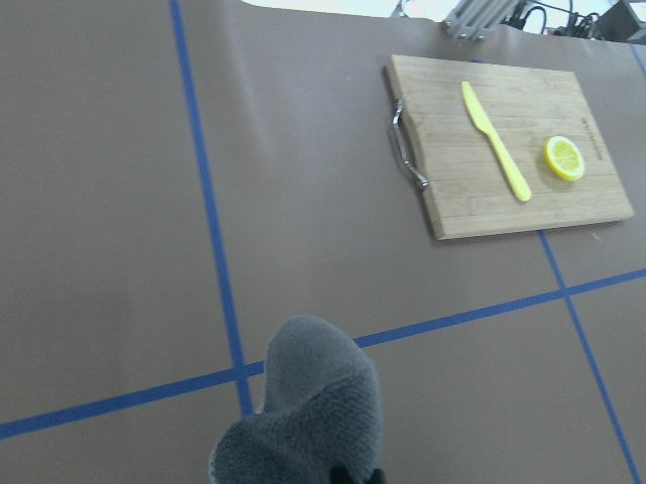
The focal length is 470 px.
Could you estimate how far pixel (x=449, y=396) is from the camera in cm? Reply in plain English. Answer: Roughly 45.3 cm.
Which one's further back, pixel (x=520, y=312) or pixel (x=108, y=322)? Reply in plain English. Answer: That's pixel (x=520, y=312).
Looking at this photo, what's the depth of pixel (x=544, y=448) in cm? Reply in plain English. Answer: 47.2 cm from the camera.
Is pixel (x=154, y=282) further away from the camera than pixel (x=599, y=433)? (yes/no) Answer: No
